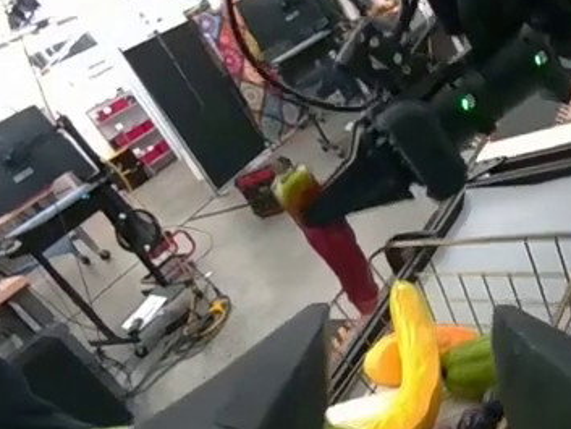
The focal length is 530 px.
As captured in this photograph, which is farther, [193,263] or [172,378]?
[193,263]

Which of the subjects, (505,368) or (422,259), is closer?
(505,368)

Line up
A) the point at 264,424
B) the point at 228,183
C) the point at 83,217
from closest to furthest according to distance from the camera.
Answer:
the point at 264,424, the point at 83,217, the point at 228,183

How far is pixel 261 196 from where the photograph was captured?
411.7 centimetres

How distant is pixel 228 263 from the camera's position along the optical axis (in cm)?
379.5

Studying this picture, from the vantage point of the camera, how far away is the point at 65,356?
8.164 ft

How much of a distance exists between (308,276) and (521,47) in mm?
2612

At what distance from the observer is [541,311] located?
0.478 m

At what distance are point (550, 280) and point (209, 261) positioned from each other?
3653 mm

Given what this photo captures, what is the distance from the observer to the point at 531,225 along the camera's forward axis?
60.5 cm

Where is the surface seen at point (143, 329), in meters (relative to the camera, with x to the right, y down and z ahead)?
(-0.842, 0.696, 3.293)

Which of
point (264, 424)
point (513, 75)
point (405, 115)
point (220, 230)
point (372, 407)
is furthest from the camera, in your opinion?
point (220, 230)

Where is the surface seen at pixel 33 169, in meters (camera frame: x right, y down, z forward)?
(-1.372, -0.245, 3.133)

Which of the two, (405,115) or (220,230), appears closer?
(405,115)

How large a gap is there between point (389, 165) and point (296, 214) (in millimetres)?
73

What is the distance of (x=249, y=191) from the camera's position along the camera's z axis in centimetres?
415.5

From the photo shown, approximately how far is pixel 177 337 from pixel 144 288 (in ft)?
2.501

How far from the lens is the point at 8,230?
10.777 ft

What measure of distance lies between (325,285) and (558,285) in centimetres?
221.5

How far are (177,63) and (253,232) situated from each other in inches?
75.97

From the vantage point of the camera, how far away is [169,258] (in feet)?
12.460

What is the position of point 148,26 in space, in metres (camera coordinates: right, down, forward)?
(-1.251, -1.742, 5.179)

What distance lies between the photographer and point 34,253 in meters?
3.278
